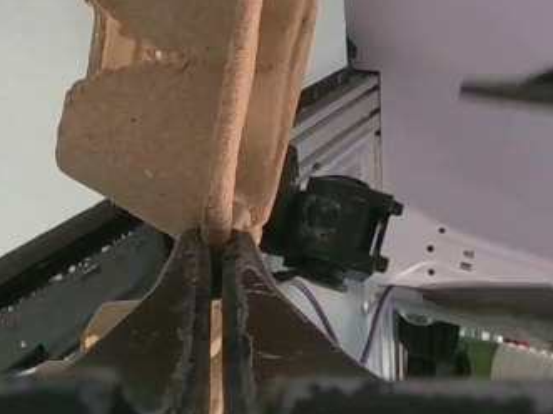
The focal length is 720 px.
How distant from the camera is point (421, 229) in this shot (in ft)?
1.918

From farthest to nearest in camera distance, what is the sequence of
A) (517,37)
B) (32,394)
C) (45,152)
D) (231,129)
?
1. (517,37)
2. (45,152)
3. (231,129)
4. (32,394)

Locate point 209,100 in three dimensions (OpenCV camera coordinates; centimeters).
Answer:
(-1.4, -2.2, 14.3)

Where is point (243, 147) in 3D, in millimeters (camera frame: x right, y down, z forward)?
(-10, -17, 208)

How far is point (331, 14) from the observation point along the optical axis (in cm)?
78.6

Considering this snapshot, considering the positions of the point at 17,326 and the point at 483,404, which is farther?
the point at 17,326

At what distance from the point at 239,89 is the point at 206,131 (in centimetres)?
1.6

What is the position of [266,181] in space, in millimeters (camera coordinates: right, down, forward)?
(-3, -8, 210)

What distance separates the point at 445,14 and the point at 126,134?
2.363 feet

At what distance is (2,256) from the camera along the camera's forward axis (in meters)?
0.459

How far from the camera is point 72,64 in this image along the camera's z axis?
477 millimetres

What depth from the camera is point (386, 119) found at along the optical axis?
90.9 centimetres

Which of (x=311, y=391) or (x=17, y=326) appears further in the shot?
(x=17, y=326)

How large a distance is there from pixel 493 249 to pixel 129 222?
28.8 centimetres

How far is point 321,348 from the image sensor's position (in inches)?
3.43

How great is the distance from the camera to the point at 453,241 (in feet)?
1.902

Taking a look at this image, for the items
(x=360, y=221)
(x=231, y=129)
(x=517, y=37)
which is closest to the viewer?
(x=231, y=129)

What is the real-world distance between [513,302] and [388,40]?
2.209 feet

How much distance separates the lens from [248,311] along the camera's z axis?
9.8cm

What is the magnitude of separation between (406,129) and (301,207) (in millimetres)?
359

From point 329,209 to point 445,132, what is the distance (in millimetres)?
350

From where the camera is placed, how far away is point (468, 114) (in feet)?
2.785
